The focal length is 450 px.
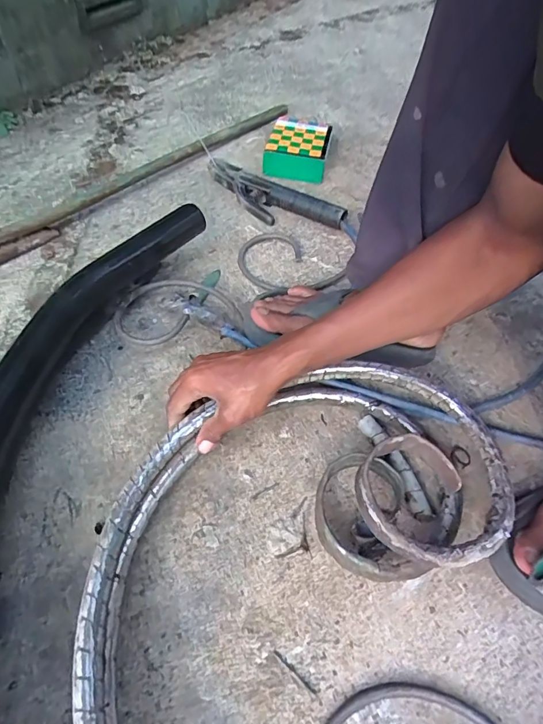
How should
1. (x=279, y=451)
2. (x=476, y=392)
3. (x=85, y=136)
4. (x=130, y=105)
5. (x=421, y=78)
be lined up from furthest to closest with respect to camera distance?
(x=130, y=105)
(x=85, y=136)
(x=476, y=392)
(x=279, y=451)
(x=421, y=78)

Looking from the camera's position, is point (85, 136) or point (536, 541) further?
point (85, 136)

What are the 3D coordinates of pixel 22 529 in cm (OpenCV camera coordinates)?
(-23.9, 16.1, 42.9)

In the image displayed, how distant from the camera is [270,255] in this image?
0.70m

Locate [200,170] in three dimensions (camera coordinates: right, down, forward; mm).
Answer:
(-137, -370, 863)

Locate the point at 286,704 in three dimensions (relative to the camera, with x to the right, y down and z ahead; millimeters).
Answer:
(12, 271, 355)

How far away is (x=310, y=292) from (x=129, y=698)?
45.1cm

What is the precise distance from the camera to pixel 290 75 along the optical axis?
1212 millimetres

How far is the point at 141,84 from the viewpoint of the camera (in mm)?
1080

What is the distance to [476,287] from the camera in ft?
1.29

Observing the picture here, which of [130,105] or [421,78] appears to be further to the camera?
[130,105]

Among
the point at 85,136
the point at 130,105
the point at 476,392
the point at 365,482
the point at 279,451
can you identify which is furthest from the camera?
the point at 130,105

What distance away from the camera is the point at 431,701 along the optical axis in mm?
359

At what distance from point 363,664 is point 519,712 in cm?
12.6

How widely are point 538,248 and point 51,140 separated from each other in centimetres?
91.1

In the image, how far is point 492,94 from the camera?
0.32 meters

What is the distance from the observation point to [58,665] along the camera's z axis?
36.3 centimetres

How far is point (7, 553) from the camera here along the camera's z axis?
416mm

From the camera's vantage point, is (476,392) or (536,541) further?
(476,392)

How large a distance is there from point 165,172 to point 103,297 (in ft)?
1.30

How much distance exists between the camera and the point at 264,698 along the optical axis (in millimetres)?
357

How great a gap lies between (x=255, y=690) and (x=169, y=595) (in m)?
0.10

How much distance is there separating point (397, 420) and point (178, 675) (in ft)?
1.05
